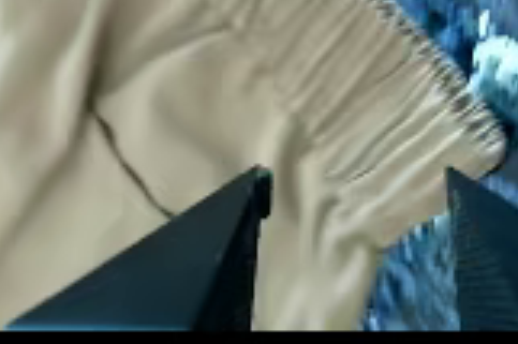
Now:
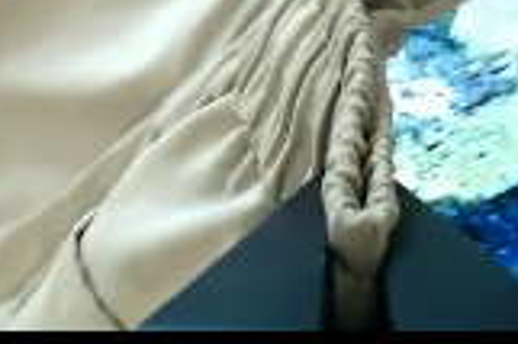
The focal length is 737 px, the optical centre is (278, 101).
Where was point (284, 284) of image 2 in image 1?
on the gripper
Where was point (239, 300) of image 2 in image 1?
on the gripper
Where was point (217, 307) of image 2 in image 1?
on the gripper
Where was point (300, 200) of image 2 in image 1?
on the gripper
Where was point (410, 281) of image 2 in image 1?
on the gripper
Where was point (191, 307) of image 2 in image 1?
on the gripper
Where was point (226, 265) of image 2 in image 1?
on the gripper
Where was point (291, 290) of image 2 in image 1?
on the gripper
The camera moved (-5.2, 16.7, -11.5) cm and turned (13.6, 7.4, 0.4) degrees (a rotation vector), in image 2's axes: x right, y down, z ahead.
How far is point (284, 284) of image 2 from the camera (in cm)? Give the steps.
Match in image 1: it moves with the camera, so can't triangulate
Estimated depth ≈ 10.8 cm
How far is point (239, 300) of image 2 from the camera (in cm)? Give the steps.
Match in image 1: it moves with the camera, so can't triangulate
Estimated depth ≈ 10.4 cm
